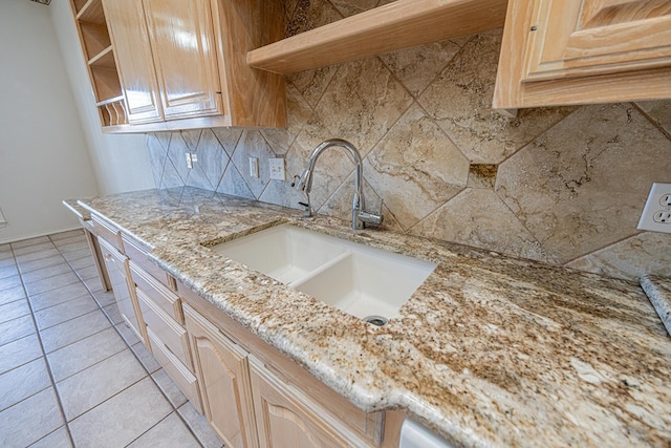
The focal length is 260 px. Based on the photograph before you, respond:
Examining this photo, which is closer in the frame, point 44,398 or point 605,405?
point 605,405

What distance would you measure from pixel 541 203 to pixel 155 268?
1243 mm

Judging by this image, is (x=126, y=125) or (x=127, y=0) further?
(x=126, y=125)

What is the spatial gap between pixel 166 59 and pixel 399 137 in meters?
1.07

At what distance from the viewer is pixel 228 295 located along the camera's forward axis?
0.58 metres

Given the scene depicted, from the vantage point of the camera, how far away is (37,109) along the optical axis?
121 inches

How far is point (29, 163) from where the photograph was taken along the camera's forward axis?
3.07 metres

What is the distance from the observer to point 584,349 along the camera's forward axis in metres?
0.42

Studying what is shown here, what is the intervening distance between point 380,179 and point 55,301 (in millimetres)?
2703

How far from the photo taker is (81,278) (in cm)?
233

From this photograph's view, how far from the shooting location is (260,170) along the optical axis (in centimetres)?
136

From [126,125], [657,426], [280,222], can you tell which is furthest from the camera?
[126,125]

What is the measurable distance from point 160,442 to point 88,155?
396 centimetres

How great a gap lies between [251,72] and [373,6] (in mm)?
484

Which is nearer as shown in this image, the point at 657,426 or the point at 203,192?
the point at 657,426

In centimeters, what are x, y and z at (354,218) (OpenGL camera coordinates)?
(7, 2, -95)

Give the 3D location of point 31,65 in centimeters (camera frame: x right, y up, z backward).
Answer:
(-349, 182, -295)

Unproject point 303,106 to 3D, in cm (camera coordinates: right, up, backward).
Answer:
(-14, 50, -109)

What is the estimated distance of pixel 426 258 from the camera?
76 centimetres

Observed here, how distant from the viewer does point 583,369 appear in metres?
0.38

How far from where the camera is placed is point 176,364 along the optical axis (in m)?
1.07

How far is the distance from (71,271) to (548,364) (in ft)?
11.6

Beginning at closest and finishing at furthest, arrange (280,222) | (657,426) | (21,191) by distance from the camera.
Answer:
(657,426)
(280,222)
(21,191)
